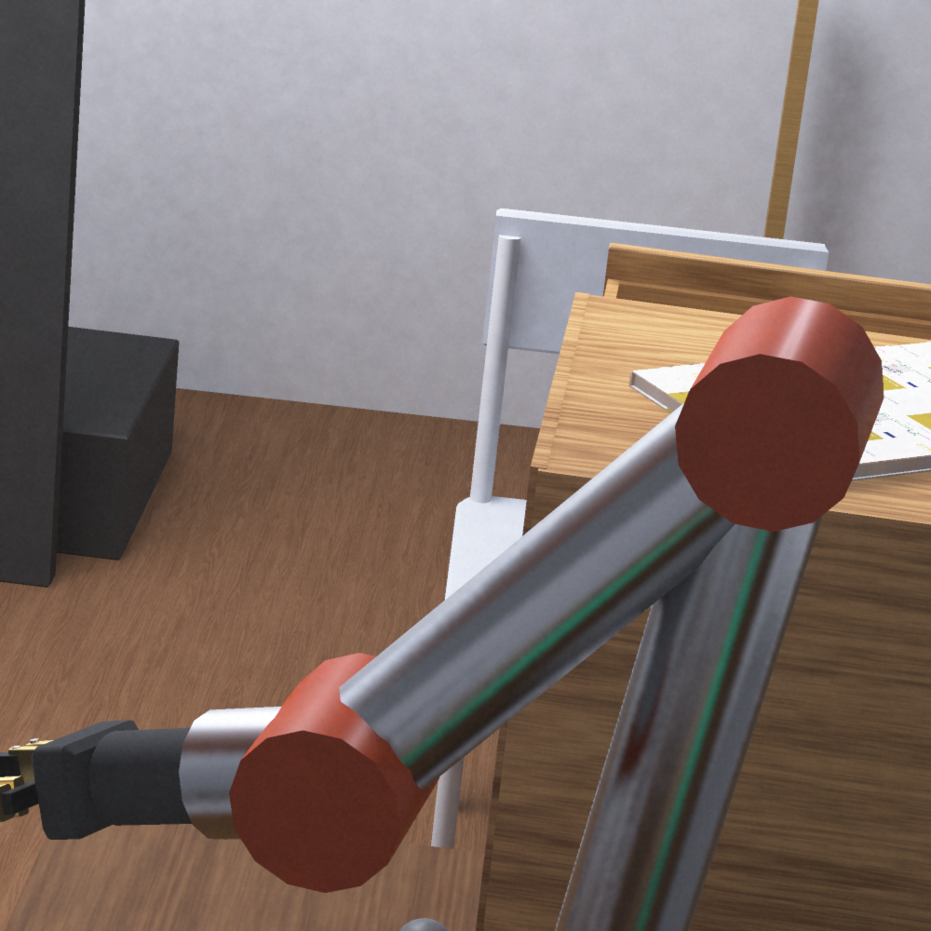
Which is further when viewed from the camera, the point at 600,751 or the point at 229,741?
the point at 600,751

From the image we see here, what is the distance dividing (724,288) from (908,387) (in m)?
0.29

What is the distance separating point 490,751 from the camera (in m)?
4.02

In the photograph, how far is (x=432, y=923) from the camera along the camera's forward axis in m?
1.98

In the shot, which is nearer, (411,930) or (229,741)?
(229,741)

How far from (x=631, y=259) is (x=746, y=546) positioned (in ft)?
2.25

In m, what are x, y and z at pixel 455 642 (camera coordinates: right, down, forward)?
(-0.004, 0.079, 1.249)

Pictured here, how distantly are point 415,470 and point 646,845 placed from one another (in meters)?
3.70

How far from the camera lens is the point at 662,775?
4.205ft

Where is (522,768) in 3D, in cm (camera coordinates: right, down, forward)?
(3.1, 16.5, 153.8)

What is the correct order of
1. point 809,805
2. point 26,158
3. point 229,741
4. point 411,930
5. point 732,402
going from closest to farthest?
point 732,402 < point 229,741 < point 809,805 < point 411,930 < point 26,158

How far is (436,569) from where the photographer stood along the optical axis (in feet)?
15.08

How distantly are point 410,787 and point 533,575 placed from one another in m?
0.11

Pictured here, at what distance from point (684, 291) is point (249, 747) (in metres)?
0.70

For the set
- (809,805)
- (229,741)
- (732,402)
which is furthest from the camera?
(809,805)

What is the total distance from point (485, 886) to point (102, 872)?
22.81 inches

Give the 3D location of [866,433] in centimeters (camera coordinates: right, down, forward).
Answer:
(17.3, -1.4, 121.3)

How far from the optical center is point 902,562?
1.47 metres

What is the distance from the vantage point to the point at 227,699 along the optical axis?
408.9cm

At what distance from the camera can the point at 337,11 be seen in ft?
16.32

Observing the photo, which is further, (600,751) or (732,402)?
(600,751)

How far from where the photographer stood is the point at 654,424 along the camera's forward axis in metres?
1.56

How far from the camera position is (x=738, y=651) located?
1.25m
